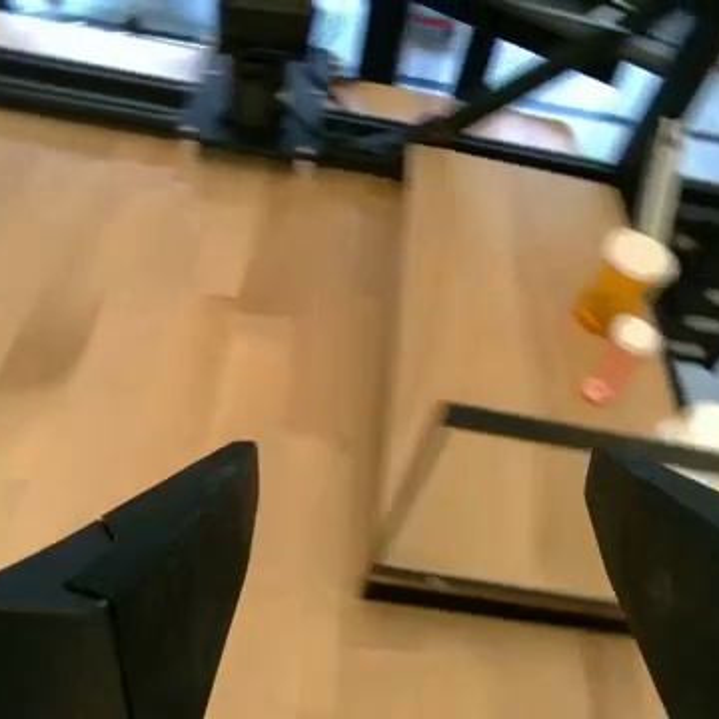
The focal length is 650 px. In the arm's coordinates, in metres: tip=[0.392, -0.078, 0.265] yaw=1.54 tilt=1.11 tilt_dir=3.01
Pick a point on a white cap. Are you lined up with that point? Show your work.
White cap: pixel (646, 260)
Going straight down, the gripper lands: below the image
Offset right in the image ≈ 0.210 m
Offset up in the image ≈ 0.289 m
Image right, in the arm's axes = (cos(yaw), sin(yaw)) = (cos(1.54), sin(1.54)) = (0.031, 1.000)
Image up, in the arm's axes = (-sin(yaw), cos(yaw)) = (-1.000, 0.031)
Move = offset right * image right + offset up * image up = 0.210 * (0.031, 1.000) + 0.289 * (-1.000, 0.031) = (-0.282, 0.219) m
Target = tip + move = (0.392, -0.078) + (-0.282, 0.219) = (0.110, 0.141) m
Length of the move = sqrt((-0.282)^2 + 0.219^2) = 0.357 m
Lined up (within 0.02 m)? 0.357 >= 0.02, so no
